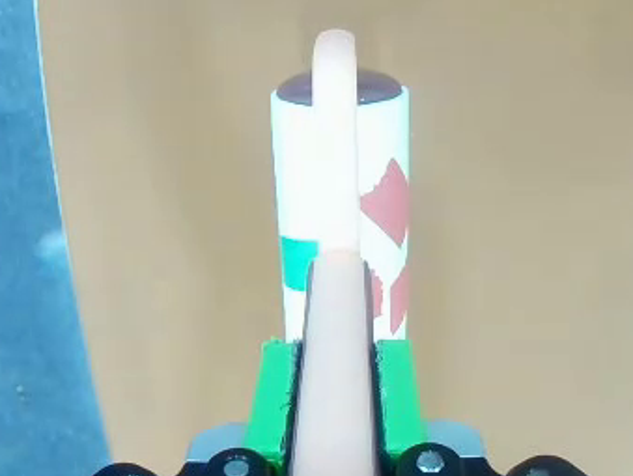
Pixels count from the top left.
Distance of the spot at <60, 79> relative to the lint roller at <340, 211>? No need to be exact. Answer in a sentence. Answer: My estimate is 33 cm.
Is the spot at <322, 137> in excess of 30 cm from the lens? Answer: No
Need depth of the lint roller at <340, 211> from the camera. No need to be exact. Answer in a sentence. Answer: I'd say 16 cm.
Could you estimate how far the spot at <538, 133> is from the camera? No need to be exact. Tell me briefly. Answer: Maybe 41 cm.
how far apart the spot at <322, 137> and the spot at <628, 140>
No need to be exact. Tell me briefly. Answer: About 32 cm apart.
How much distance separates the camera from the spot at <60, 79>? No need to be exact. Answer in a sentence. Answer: I'd say 42 cm.
